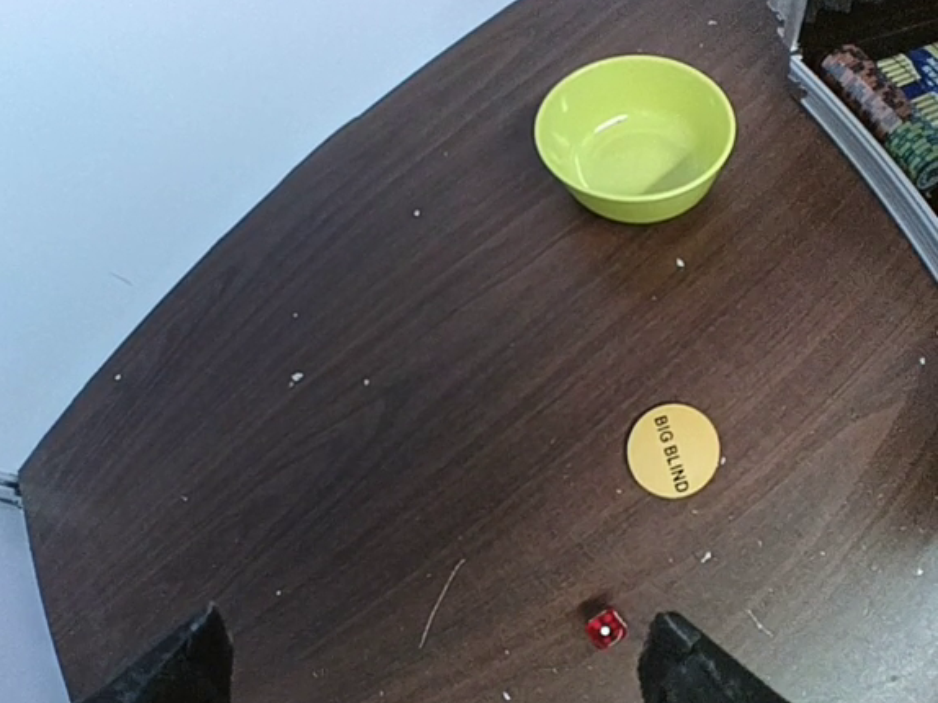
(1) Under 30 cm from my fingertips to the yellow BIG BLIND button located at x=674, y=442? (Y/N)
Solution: Y
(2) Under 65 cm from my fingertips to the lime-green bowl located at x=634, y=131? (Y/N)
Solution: Y
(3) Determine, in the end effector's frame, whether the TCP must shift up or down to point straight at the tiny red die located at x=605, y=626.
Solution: down
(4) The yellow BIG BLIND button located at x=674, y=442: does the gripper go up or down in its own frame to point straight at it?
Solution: down
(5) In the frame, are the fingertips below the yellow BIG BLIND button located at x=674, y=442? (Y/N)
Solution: Y
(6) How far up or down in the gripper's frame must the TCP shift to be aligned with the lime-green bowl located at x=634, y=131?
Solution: up: 9.3 cm
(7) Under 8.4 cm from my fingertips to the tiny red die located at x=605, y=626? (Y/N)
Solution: N
